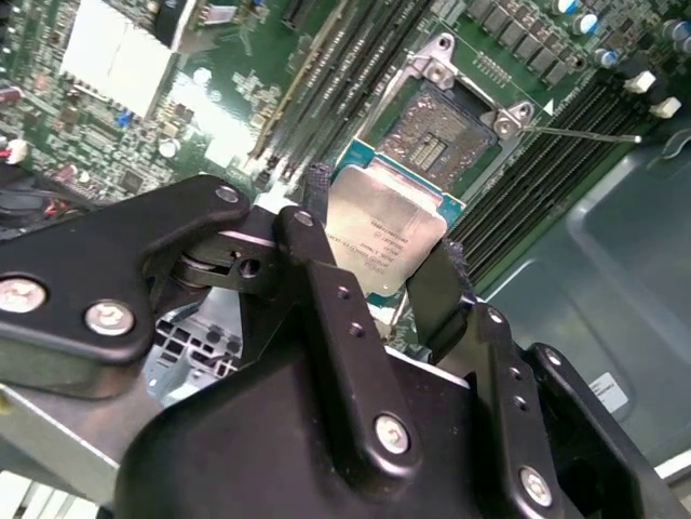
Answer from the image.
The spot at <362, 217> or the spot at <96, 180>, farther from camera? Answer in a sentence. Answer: Of the two, the spot at <362, 217> and the spot at <96, 180>, the farther is the spot at <96, 180>.
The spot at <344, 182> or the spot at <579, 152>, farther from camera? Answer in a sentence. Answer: Of the two, the spot at <344, 182> and the spot at <579, 152>, the farther is the spot at <579, 152>.
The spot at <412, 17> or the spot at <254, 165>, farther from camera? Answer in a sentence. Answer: Of the two, the spot at <412, 17> and the spot at <254, 165>, the farther is the spot at <254, 165>.
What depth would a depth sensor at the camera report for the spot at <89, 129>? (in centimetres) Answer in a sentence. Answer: The camera is separated from the spot at <89, 129> by 23.7 cm.
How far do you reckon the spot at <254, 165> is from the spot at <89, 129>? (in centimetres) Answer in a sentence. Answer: The actual distance between the spot at <254, 165> and the spot at <89, 129> is close to 9.4 cm.
